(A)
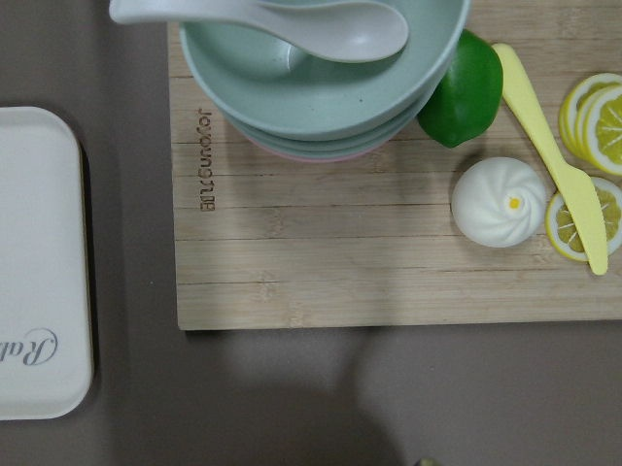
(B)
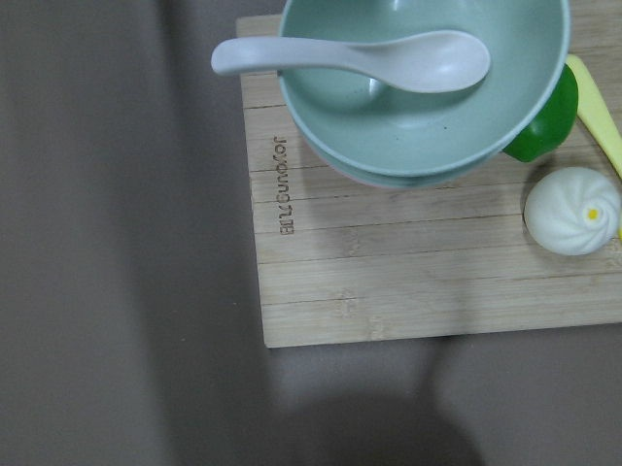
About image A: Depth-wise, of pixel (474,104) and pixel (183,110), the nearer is pixel (474,104).
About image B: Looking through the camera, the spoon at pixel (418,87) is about 244 millimeters away.
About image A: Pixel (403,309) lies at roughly 317 millimeters from the camera.
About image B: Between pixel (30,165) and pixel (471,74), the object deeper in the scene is pixel (30,165).
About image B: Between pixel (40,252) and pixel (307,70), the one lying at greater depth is pixel (40,252).
